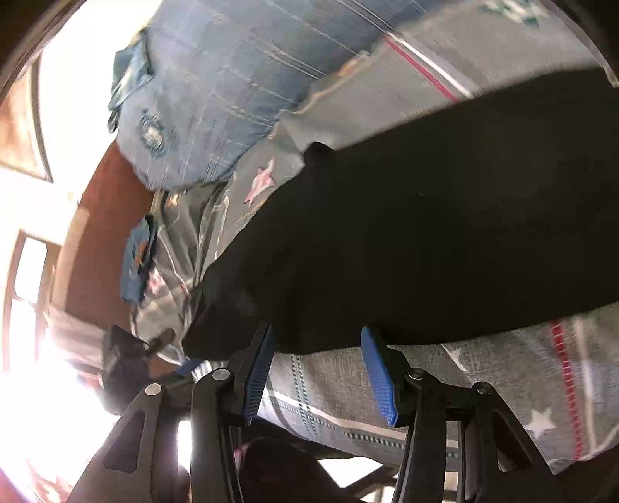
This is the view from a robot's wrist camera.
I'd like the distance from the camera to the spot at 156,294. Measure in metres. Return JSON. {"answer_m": 0.522}
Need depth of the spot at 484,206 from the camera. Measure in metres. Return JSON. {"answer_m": 0.089}
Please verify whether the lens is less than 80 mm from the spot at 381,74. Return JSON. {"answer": false}
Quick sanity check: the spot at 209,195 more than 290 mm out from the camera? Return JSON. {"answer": true}
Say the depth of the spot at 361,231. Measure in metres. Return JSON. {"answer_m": 0.141}
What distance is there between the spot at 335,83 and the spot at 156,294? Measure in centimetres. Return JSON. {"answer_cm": 60.6}
